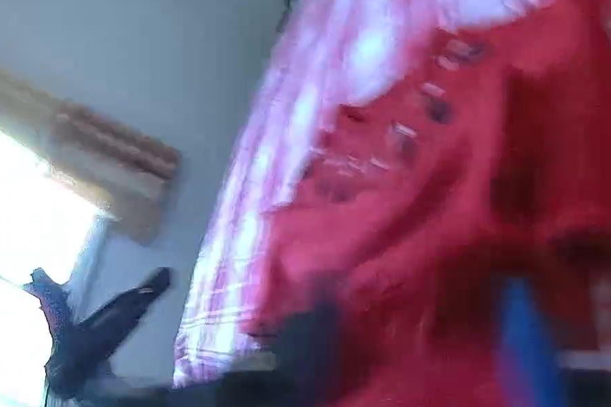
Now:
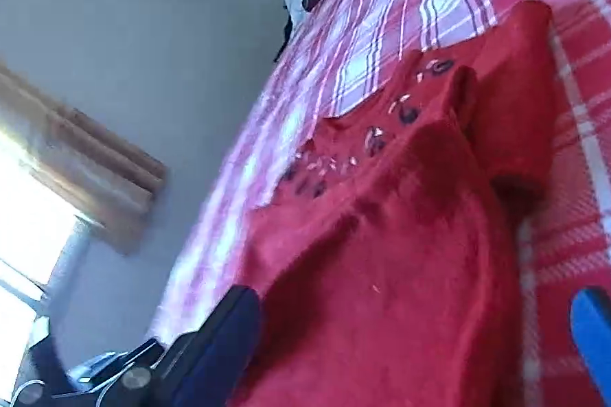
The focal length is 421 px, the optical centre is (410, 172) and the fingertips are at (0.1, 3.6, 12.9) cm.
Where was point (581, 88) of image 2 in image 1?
out of view
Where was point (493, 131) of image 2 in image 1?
[554, 158]
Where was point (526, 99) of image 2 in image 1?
[596, 120]
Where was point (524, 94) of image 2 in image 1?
[593, 112]
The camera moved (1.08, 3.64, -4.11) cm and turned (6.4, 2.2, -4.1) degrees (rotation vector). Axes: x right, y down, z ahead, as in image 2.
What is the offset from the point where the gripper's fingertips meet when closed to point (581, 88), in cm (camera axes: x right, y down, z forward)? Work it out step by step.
In image 1: out of view, so can't triangulate
Estimated depth ≈ 19.5 cm
Right of the camera ≈ 8.5 cm
Down from the camera ≈ -4.2 cm
Offset = (right, down, depth) − fingertips = (8.5, -4.2, 19.5) − (0.1, 3.6, 12.9) = (8.4, -7.8, 6.6) cm
Would closing now pinch that exact spot? no
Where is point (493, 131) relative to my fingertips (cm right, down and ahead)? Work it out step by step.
In image 1: (554, 158)
Lens distortion: small
With the camera's turn undone = (554, 158) rotated by (-6.4, -2.2, 4.1) degrees = (536, 215)
Parallax in y = 215 − 131 = 84 px
Pixels from centre = 215 − 172 = 43 px
Depth = (focal length × move down − pixels from centre × move ahead) ÷ parallax = (421 × 3.64 − 43 × (-4.11)) ÷ 84 = (1532.44 − (-176.73)) ÷ 84 = 1709.17 ÷ 84 = 20.3 cm
Right of the camera = (x − centre x) × depth ÷ focal length = (493 − 410) × 20.3 ÷ 421 = 4.0 cm
Down from the camera = (y − centre y) × depth ÷ focal length = (131 − 172) × 20.3 ÷ 421 = -2.0 cm
Offset = (right, down, depth) − fingertips = (4.0, -2.0, 20.3) − (0.1, 3.6, 12.9) = (3.9, -5.6, 7.4) cm
Would closing now pinch that exact spot? no
